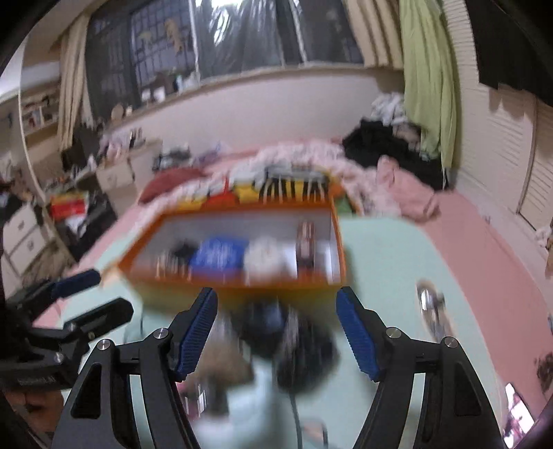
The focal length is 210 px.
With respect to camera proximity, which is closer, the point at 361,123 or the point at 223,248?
the point at 223,248

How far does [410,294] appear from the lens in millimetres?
202

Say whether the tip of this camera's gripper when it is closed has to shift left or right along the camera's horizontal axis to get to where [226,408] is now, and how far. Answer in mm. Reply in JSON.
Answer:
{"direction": "left", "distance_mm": 43}

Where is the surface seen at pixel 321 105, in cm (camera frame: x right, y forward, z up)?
(29.2, 115.9, 81.9)

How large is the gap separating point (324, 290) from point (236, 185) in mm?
273

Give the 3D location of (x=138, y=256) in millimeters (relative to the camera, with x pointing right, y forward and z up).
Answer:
(-173, 225, -28)

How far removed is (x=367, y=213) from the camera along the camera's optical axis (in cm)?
57.9

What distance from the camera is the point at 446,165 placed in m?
0.727

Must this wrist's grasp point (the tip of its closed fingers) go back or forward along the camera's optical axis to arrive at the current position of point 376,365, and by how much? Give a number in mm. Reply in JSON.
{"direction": "back", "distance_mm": 70}

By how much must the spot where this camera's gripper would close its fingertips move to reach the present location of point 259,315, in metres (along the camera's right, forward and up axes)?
(-0.015, 0.031, -0.028)

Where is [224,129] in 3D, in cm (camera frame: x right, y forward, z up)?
(-35.8, 131.4, 72.5)

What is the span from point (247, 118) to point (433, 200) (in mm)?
1196

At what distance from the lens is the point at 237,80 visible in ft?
3.649

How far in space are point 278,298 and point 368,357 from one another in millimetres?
104

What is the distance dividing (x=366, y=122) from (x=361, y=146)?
198mm

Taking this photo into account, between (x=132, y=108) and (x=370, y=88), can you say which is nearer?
(x=370, y=88)

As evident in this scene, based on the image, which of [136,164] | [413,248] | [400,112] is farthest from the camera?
[136,164]

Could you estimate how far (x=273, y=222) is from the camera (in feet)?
0.900

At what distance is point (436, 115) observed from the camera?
2.212 ft

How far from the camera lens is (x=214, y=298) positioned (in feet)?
0.354

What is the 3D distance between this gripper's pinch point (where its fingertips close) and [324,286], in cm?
4.2

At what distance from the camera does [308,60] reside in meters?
1.015

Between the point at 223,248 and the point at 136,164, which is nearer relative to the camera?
the point at 223,248

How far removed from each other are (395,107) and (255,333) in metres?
1.387

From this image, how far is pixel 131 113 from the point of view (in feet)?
4.177

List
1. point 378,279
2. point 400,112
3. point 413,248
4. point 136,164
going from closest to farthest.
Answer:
point 378,279, point 413,248, point 400,112, point 136,164

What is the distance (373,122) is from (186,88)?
128.0 cm
